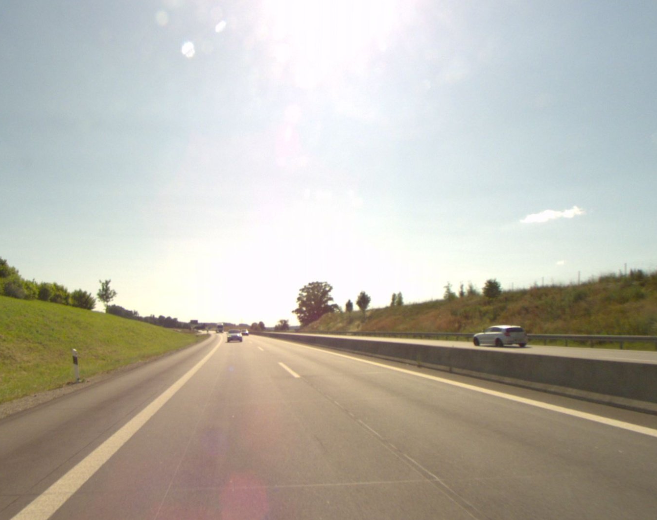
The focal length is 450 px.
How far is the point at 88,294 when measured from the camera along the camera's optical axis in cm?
4910

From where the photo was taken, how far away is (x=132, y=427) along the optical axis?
278 inches

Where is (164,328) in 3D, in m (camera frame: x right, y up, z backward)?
(-27.15, -10.97, -68.78)

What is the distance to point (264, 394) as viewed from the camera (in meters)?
10.6

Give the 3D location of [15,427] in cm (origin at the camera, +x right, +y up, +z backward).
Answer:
(-565, -295, -678)

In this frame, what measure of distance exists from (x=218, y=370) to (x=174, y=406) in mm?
7832

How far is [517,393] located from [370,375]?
4.64 m

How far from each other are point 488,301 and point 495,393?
49627 millimetres

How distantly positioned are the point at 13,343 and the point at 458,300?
5653cm

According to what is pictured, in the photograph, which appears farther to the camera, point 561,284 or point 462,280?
point 462,280

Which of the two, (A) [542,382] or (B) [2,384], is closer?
(A) [542,382]

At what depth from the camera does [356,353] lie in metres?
24.4

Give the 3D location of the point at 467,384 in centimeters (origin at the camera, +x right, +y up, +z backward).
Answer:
(350, -330, -1220)

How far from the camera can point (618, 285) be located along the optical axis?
4011 centimetres

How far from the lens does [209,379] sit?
45.3 feet

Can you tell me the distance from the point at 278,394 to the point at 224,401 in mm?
1509

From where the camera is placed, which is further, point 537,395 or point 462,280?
point 462,280

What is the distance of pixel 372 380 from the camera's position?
1308 centimetres

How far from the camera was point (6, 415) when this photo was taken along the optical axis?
7834 mm

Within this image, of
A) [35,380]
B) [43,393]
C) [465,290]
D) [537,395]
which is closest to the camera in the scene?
[537,395]

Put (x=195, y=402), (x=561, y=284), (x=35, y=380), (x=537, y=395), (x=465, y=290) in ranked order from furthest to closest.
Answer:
(x=465, y=290), (x=561, y=284), (x=35, y=380), (x=537, y=395), (x=195, y=402)

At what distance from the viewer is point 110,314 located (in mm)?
49664

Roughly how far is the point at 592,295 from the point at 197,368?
112 ft
